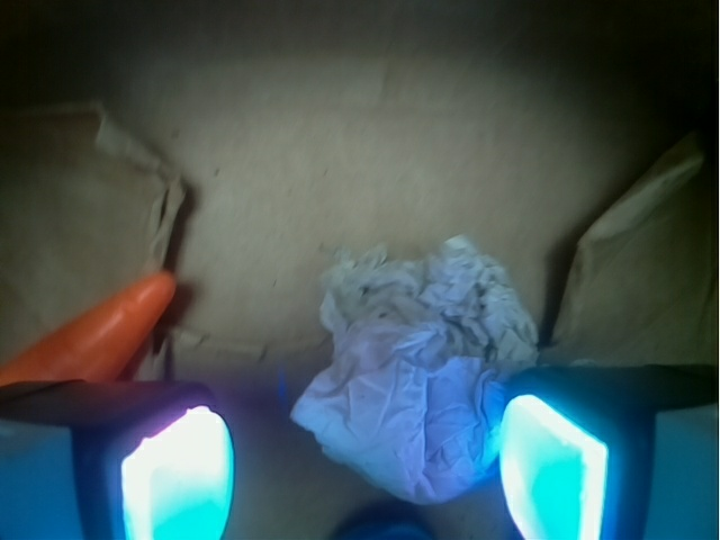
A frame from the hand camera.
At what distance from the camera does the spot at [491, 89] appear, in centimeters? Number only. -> 9
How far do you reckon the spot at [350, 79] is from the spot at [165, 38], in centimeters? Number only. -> 5
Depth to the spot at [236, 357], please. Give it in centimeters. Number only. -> 10
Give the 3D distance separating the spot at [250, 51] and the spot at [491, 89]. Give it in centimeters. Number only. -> 6
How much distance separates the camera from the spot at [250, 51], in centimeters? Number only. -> 9
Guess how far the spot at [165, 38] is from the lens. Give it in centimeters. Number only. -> 8
